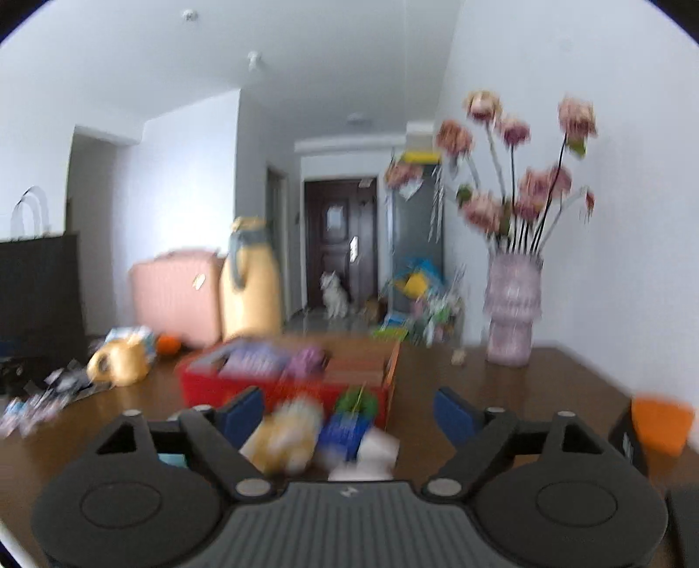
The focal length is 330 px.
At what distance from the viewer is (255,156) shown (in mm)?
3077

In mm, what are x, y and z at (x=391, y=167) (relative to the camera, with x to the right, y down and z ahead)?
(72, -267, 541)

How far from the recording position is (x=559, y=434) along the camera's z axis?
7.0cm

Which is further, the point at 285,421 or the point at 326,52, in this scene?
the point at 326,52

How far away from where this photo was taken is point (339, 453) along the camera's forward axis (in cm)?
32.4

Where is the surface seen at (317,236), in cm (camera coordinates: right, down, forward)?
(-50.1, -119.5, 477.2)

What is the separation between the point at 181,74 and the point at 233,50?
1.937ft

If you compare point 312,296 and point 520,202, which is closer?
point 520,202

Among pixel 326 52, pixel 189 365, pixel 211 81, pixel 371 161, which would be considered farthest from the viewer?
pixel 371 161

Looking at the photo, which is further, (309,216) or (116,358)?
(309,216)

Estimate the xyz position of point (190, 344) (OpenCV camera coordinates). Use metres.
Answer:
(-0.401, 0.073, 0.743)

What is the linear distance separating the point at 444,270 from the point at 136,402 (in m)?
2.89

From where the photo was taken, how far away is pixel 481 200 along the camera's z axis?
0.48 metres

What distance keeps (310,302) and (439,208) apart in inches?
104.23

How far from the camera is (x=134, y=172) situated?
9.105 feet

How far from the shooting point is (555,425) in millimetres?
75

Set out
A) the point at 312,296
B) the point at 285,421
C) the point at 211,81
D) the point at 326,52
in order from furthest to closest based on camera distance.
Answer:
the point at 312,296 → the point at 211,81 → the point at 326,52 → the point at 285,421

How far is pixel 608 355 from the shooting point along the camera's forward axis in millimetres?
511

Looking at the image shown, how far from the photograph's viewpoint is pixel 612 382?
1.555ft

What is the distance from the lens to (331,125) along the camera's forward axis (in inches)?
143.85

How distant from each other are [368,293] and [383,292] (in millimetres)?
489

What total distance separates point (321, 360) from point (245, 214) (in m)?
2.81

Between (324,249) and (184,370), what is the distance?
4.49 metres
